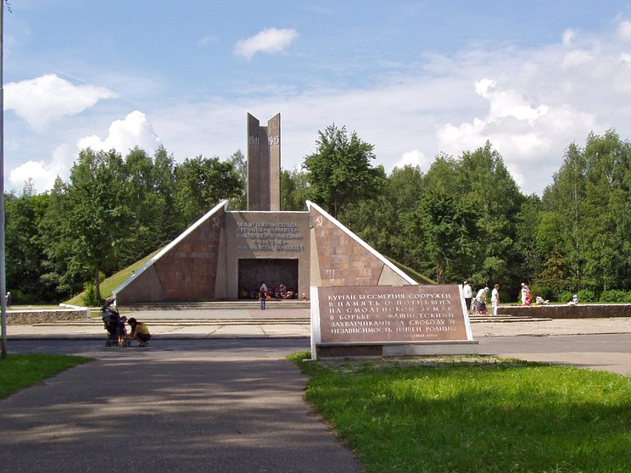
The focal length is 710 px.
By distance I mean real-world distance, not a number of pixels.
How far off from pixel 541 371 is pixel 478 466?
5641 mm

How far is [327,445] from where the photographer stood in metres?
6.38

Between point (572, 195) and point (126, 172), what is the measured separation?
4235 cm

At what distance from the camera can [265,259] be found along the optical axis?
128 feet

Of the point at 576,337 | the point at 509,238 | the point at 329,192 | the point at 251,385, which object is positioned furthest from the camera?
the point at 509,238

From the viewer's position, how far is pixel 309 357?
13610 millimetres

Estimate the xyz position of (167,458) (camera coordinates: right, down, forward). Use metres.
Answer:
(-1.25, 1.87, 6.00)

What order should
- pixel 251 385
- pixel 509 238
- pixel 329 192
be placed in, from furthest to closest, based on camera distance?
pixel 509 238 → pixel 329 192 → pixel 251 385

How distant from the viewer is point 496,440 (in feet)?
19.8

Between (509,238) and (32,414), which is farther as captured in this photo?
(509,238)

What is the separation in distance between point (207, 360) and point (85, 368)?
89.4 inches

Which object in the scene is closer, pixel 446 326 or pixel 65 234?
pixel 446 326

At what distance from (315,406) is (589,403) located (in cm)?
304

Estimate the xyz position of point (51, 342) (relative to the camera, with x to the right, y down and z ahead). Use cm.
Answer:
(-749, 300, 2017)

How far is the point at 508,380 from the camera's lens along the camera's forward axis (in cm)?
952

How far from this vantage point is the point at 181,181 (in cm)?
6933

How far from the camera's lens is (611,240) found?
5552 centimetres

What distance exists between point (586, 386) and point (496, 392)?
133cm

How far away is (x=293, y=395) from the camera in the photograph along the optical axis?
915 centimetres

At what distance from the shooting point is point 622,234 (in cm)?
5505

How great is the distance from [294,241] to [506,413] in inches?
1243

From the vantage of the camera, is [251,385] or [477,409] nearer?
[477,409]

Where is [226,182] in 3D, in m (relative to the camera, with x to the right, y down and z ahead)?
(-8.65, -5.20, 68.62)
